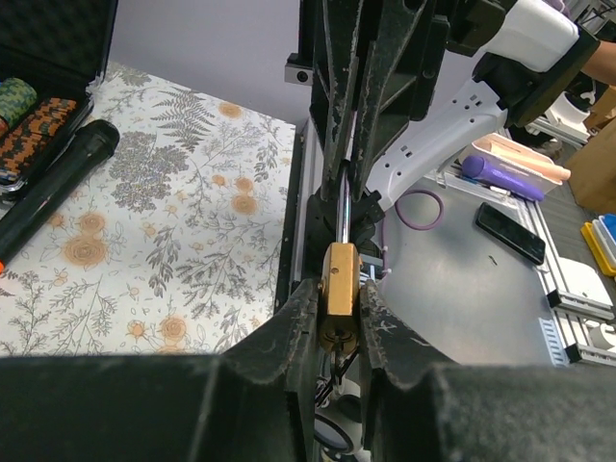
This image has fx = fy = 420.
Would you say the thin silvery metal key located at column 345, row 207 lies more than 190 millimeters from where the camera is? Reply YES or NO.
NO

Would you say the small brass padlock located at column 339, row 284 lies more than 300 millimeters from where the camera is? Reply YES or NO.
NO

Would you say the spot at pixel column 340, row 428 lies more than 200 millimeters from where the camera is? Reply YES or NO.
YES

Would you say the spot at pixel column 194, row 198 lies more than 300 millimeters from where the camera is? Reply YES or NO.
YES

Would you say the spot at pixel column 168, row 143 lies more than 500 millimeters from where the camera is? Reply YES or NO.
YES

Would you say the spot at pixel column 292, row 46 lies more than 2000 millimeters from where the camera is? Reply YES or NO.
NO

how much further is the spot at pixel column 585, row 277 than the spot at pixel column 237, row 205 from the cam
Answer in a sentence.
The gap is 655 millimeters.

